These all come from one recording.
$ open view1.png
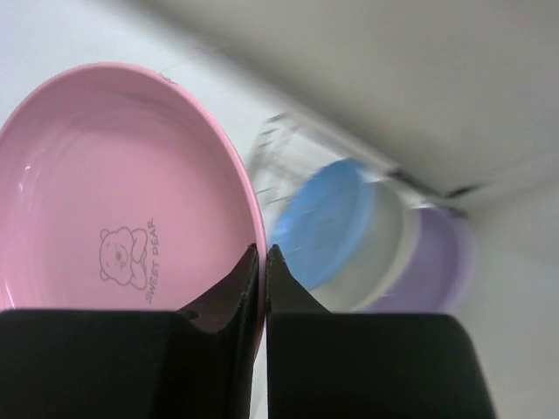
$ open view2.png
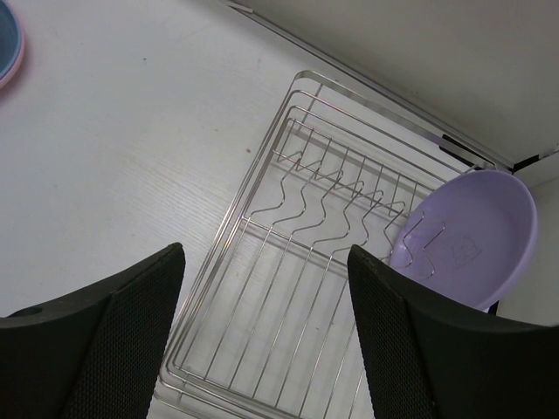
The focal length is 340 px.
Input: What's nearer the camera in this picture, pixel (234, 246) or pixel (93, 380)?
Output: Pixel (93, 380).
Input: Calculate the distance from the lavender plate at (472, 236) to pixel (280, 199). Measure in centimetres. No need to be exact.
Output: About 25 cm.
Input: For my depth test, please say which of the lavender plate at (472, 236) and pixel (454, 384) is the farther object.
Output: The lavender plate at (472, 236).
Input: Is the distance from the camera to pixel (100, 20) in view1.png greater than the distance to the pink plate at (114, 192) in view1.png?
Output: Yep.
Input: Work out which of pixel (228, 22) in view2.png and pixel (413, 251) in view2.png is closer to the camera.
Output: Pixel (413, 251) in view2.png.
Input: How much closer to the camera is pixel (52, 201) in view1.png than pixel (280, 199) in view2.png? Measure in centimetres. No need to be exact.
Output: 28 cm.
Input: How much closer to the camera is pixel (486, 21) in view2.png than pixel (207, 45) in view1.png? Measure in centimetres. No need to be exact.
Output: 18 cm.
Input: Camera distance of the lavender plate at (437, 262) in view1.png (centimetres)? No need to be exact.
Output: About 45 cm.
